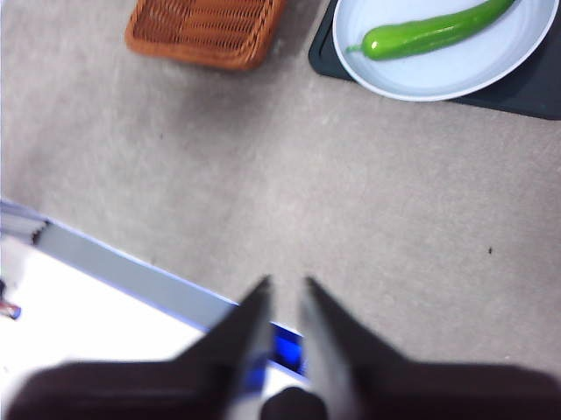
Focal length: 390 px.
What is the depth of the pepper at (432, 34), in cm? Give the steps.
Real size ≈ 2.7 cm
Endpoints: (429, 19), (436, 48)
Size in the image = √((436 - 429)² + (48 - 19)²) = 30 px
Distance from the camera = focal length · real size / size in the image = 390 · 2.7 / 30 = 35.1 cm
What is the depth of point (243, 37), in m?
0.47
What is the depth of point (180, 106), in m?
0.50
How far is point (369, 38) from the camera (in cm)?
38.5
